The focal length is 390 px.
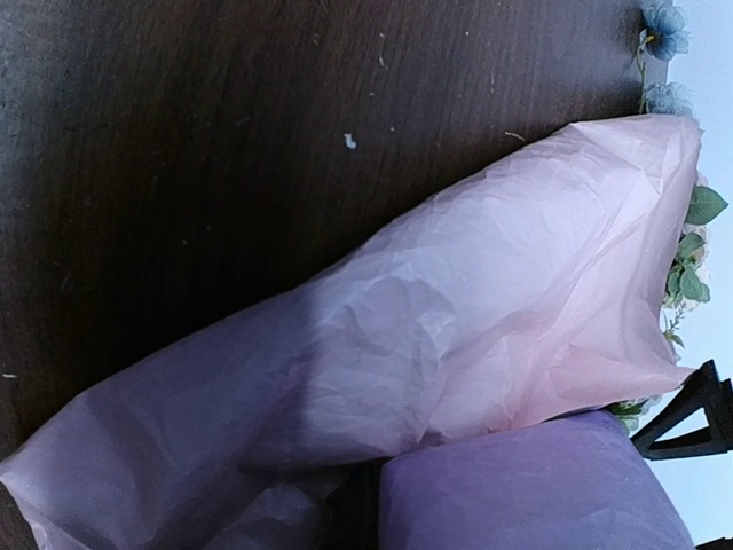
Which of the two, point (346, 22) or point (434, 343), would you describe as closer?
point (346, 22)

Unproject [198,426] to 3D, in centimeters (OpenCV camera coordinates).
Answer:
(-3.2, 2.8, 6.3)

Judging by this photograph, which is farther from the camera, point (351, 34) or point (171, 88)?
point (351, 34)

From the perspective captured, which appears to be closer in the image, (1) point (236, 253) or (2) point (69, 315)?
(2) point (69, 315)

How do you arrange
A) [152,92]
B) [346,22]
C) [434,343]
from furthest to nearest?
[434,343] → [346,22] → [152,92]

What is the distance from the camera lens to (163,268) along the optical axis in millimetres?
75

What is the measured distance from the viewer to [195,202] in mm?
75

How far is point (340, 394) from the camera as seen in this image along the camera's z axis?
0.089 m

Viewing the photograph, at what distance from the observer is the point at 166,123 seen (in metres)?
0.065

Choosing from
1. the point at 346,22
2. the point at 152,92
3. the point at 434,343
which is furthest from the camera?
the point at 434,343

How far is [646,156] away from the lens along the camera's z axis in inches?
6.62

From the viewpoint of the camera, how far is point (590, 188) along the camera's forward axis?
14.0 centimetres

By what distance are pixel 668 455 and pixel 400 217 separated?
0.238m

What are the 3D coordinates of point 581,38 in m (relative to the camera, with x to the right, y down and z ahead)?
(0.118, -0.132, 0.169)

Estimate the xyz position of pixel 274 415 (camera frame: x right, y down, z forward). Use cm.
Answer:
(-2.0, 3.0, 7.6)

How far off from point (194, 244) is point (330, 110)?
0.148 feet

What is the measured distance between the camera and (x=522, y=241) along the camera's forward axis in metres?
0.120

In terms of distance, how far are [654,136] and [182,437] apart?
0.833ft

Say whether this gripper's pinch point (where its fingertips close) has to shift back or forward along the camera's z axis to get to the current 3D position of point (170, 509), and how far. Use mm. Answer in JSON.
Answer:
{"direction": "back", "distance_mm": 37}

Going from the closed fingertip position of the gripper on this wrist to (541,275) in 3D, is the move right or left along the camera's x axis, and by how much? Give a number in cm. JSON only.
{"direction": "right", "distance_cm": 5.7}

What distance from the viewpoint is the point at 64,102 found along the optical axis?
0.049 m

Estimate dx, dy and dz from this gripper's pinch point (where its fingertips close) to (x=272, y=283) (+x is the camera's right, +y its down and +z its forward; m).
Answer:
(-0.027, -0.052, 0.003)

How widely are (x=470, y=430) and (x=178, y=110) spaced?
125mm

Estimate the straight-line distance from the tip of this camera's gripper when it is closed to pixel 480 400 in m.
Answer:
0.050

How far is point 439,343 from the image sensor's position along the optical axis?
0.106 m

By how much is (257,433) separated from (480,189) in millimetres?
93

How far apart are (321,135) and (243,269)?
0.037 metres
